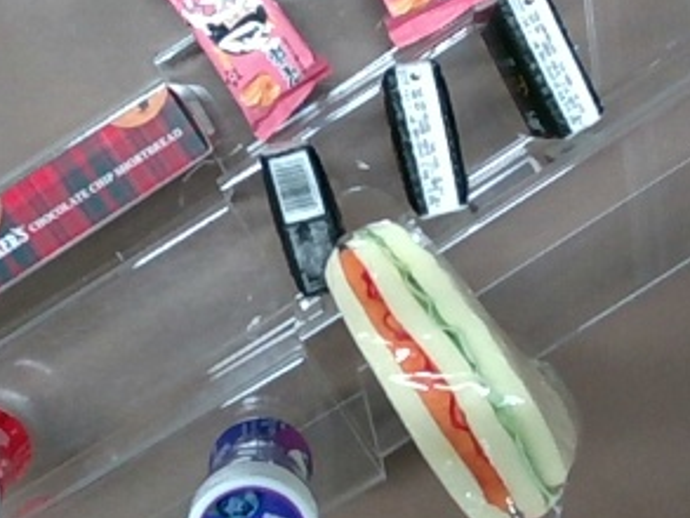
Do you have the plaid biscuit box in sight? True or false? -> true
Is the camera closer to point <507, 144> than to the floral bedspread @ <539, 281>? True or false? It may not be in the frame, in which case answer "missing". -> missing
